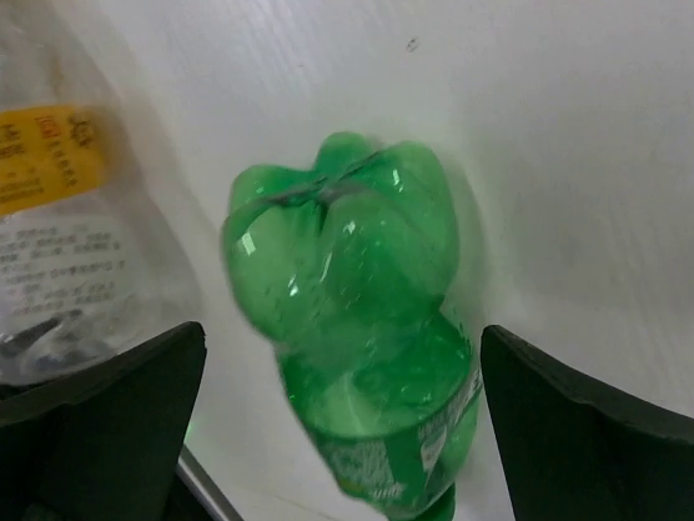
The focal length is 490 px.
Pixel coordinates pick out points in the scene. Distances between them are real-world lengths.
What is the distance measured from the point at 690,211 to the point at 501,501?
0.141 metres

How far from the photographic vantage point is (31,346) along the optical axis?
6.38 inches

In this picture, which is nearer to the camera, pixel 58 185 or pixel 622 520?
pixel 622 520

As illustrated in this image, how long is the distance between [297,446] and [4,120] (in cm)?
17.5

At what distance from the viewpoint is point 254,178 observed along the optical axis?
13.2 cm

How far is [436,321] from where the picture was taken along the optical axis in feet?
0.453

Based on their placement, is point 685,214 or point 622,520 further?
point 685,214

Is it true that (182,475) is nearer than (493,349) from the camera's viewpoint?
No

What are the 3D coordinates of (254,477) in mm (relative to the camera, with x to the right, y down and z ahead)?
(-49, 115, 257)

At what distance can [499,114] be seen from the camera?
0.137 metres

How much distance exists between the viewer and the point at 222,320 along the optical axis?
0.211m

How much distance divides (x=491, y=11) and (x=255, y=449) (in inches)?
8.48

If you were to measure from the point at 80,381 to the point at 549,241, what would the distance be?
13.0 cm

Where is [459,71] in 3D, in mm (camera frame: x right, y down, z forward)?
(31, -52, 136)

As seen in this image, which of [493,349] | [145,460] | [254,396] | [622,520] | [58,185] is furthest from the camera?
[254,396]

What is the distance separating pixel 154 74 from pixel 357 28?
74 millimetres

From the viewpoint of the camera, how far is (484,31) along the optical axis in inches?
5.10

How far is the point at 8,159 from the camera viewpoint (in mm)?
149

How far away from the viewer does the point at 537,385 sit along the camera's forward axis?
0.097m

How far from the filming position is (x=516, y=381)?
0.112 m

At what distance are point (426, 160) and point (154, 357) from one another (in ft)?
0.276

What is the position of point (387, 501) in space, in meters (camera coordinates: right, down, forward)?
(0.012, 0.071, 0.142)

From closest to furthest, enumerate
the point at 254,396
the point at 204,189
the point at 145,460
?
the point at 145,460 < the point at 204,189 < the point at 254,396
